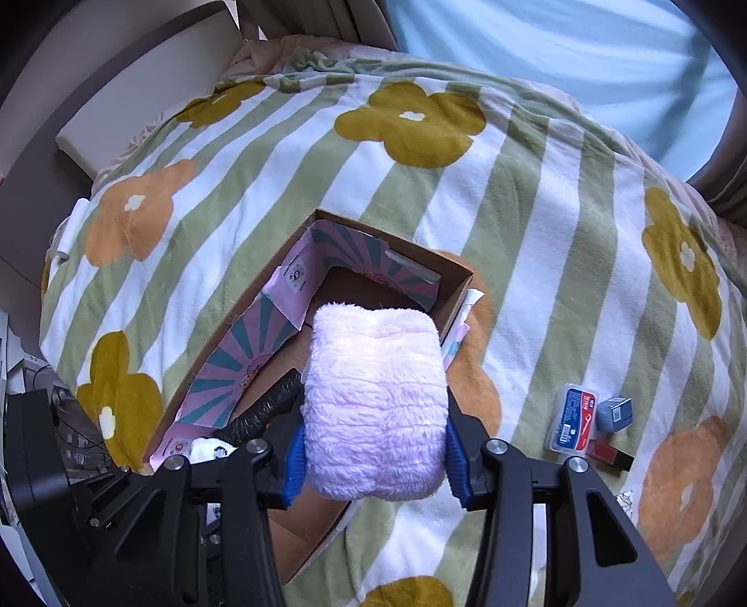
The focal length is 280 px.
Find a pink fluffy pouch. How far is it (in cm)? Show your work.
Location: (374, 409)
Endpoints: (305, 399), (447, 408)
Size in the image = √((447 - 305)² + (408 - 399)²) = 142 px
Real size ≈ 4.9 cm
Distance = focal length · real size / size in the image = 280 · 4.9 / 142 = 9.7 cm
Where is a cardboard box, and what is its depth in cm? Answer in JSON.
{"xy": [309, 272], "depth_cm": 29.6}
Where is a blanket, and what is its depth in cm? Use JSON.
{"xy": [610, 281], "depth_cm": 27.2}
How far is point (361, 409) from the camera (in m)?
0.092
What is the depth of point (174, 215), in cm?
35.1
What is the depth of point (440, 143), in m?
0.355
